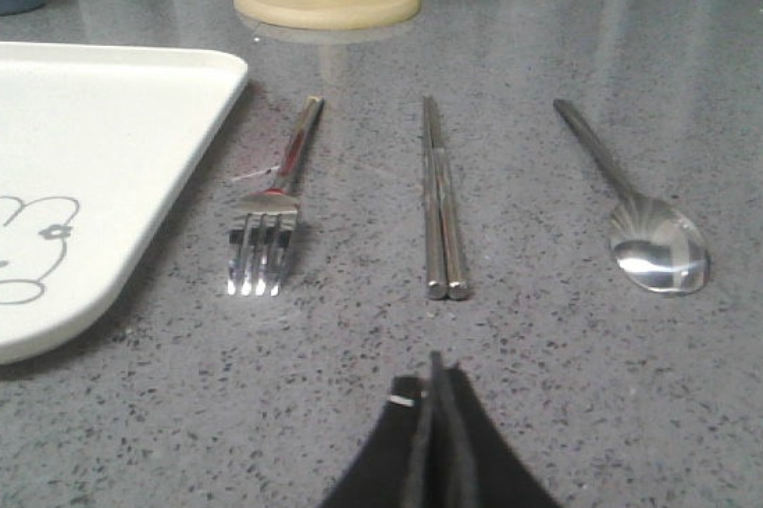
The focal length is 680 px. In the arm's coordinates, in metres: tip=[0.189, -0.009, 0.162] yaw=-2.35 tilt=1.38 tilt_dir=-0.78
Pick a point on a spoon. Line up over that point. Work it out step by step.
Spoon: at (658, 247)
Going straight down, the gripper lands: below the image
Gap right in the image ≈ 0.088 m
Gap up in the image ≈ 0.146 m
Image right, in the arm's axes = (cos(yaw), sin(yaw)) = (cos(-2.35), sin(-2.35)) = (-0.703, -0.711)
Image up, in the arm's axes = (-sin(yaw), cos(yaw)) = (0.711, -0.703)
Move = gap right × image right + gap up × image up = 0.088 × (-0.703, -0.711) + 0.146 × (0.711, -0.703) = (0.042, -0.165) m
Goal = tip + move = (0.189, -0.009) + (0.042, -0.165) = (0.231, -0.174) m
Length of the move = √(0.042² + (-0.165)²) = 0.170 m
Lined up already (within 0.02 m)? 0.170 ≥ 0.02, so no
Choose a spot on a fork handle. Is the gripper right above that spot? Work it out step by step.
Fork handle: at (284, 178)
Going straight down, the gripper lands: below the image
Gap right in the image ≈ -0.065 m
Gap up in the image ≈ 0.190 m
Image right, in the arm's axes = (cos(yaw), sin(yaw)) = (cos(-2.35), sin(-2.35)) = (-0.703, -0.711)
Image up, in the arm's axes = (-sin(yaw), cos(yaw)) = (0.711, -0.703)
Move = gap right × image right + gap up × image up = -0.065 × (-0.703, -0.711) + 0.190 × (0.711, -0.703) = (0.181, -0.087) m
Goal = tip + move = (0.189, -0.009) + (0.181, -0.087) = (0.370, -0.096) m
Length of the move = √(0.181² + (-0.087)²) = 0.201 m
Lined up (within 0.02 m)? 0.201 ≥ 0.02, so no
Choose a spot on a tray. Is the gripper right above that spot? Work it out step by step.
Tray: at (96, 131)
Going straight down, the gripper lands: below the image
Gap right in the image ≈ -0.164 m
Gap up in the image ≈ 0.233 m
Image right, in the arm's axes = (cos(yaw), sin(yaw)) = (cos(-2.35), sin(-2.35)) = (-0.703, -0.711)
Image up, in the arm's axes = (-sin(yaw), cos(yaw)) = (0.711, -0.703)
Move = gap right × image right + gap up × image up = -0.164 × (-0.703, -0.711) + 0.233 × (0.711, -0.703) = (0.281, -0.047) m
Goal = tip + move = (0.189, -0.009) + (0.281, -0.047) = (0.470, -0.056) m
Length of the move = √(0.281² + (-0.047)²) = 0.285 m
Lined up (within 0.02 m)? 0.285 ≥ 0.02, so no
